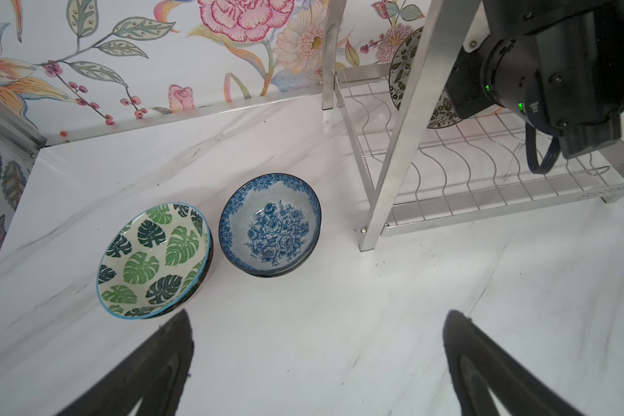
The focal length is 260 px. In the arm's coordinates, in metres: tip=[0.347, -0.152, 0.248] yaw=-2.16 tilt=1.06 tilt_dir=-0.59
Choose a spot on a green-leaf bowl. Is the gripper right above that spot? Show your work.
Green-leaf bowl: at (153, 259)
Spot straight below the gripper: (319, 353)
Error right in the image ≈ -0.205 m
Error up in the image ≈ 0.093 m
Image right, in the arm's axes = (cos(yaw), sin(yaw)) = (cos(-2.16), sin(-2.16)) = (-0.556, -0.831)
Image up, in the arm's axes = (-sin(yaw), cos(yaw)) = (0.831, -0.556)
Move = error right × image right + error up × image up = -0.205 × (-0.556, -0.831) + 0.093 × (0.831, -0.556) = (0.191, 0.119) m
Target = tip + move = (0.347, -0.152) + (0.191, 0.119) = (0.538, -0.033) m
Length of the move = √(0.191² + 0.119²) = 0.225 m
Lined up (within 0.02 m)? 0.225 ≥ 0.02, so no
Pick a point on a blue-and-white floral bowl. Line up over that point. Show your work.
Blue-and-white floral bowl: at (270, 225)
Spot straight below the gripper: (319, 353)
Error right in the image ≈ -0.063 m
Error up in the image ≈ 0.131 m
Image right, in the arm's axes = (cos(yaw), sin(yaw)) = (cos(-2.16), sin(-2.16)) = (-0.556, -0.831)
Image up, in the arm's axes = (-sin(yaw), cos(yaw)) = (0.831, -0.556)
Move = error right × image right + error up × image up = -0.063 × (-0.556, -0.831) + 0.131 × (0.831, -0.556) = (0.144, -0.020) m
Target = tip + move = (0.347, -0.152) + (0.144, -0.020) = (0.491, -0.172) m
Length of the move = √(0.144² + (-0.020)²) = 0.145 m
Lined up before moving (within 0.02 m)? 0.145 ≥ 0.02, so no
